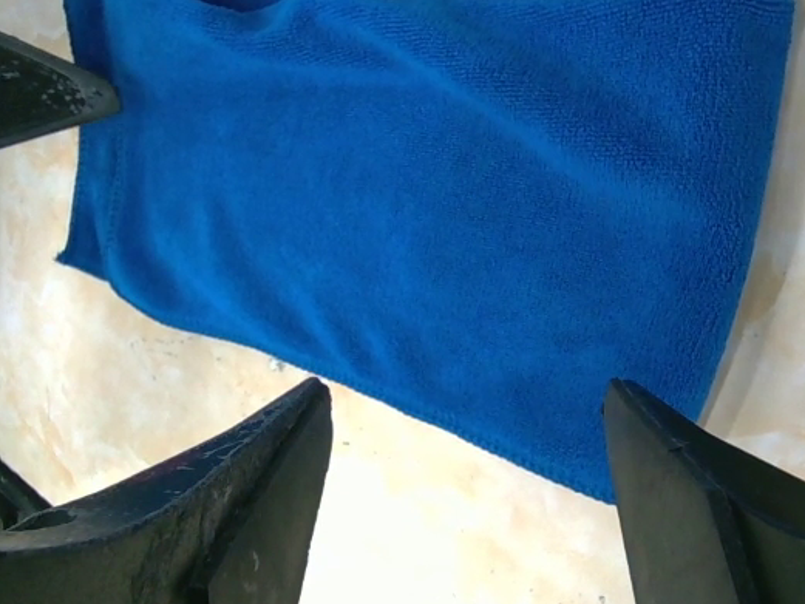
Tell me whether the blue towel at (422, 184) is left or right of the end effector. Left, no doubt.
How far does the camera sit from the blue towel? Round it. It's 23 centimeters away.
